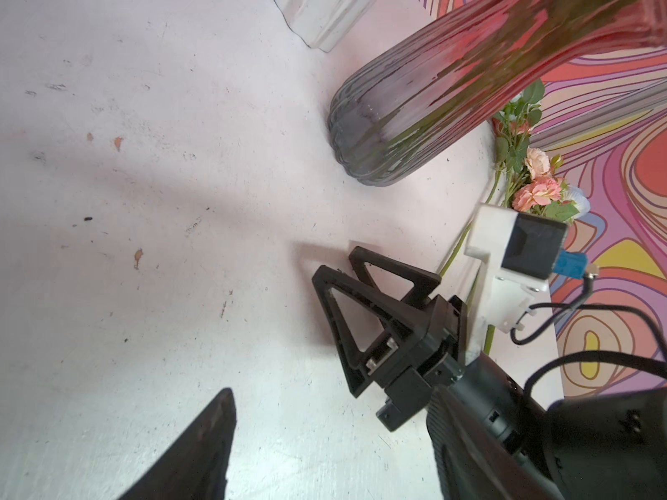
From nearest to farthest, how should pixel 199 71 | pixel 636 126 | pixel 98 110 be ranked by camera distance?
pixel 98 110 < pixel 199 71 < pixel 636 126

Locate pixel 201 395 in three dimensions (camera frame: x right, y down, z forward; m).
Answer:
(-0.080, 0.082, 0.169)

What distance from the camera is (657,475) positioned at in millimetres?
111

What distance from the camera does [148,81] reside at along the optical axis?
0.578ft

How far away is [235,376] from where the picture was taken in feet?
0.601

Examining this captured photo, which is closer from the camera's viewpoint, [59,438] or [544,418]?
[59,438]

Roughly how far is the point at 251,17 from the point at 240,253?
0.191m

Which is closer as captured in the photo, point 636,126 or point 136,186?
point 136,186

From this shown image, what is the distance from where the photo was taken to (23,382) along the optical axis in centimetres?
12.6

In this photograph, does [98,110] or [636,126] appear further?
[636,126]

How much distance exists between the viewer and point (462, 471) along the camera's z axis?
0.075 meters

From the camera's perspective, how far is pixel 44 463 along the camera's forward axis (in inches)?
4.98

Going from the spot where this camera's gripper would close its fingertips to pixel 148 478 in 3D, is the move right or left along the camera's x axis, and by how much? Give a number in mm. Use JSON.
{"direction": "left", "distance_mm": 39}

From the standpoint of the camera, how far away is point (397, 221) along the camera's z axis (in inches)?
12.55

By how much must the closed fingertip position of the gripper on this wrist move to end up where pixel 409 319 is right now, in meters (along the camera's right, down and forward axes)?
(0.044, -0.012, 0.067)

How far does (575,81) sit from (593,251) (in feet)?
1.181

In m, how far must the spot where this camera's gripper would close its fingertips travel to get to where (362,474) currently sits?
0.189

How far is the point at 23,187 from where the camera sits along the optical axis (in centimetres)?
13.4

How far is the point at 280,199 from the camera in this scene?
0.737ft

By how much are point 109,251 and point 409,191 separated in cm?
29.6

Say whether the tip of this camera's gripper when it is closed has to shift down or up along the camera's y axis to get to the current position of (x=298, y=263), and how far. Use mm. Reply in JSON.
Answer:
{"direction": "up", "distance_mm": 39}

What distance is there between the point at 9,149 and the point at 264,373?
0.177 metres

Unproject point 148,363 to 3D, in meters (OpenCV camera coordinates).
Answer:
(-0.102, 0.059, 0.155)

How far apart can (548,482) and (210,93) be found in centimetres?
31.5

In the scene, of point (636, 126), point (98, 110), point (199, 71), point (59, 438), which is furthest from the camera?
point (636, 126)

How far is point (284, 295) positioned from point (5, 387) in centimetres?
14.2

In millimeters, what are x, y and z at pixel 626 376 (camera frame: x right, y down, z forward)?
(587, 237, 564)
